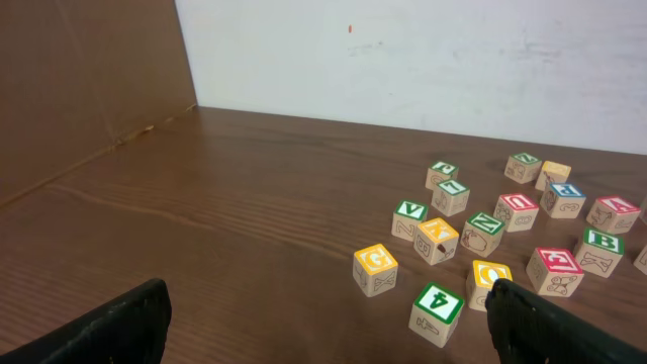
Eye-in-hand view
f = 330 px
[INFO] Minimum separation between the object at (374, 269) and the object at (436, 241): 45 millimetres
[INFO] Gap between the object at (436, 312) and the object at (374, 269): 30 millimetres
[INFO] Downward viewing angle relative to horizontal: 33 deg
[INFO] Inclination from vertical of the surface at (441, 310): 89 deg
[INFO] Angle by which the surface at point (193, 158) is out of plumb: 90 deg
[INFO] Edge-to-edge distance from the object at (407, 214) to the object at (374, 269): 53 millimetres
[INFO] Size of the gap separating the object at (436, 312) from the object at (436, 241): 53 millimetres
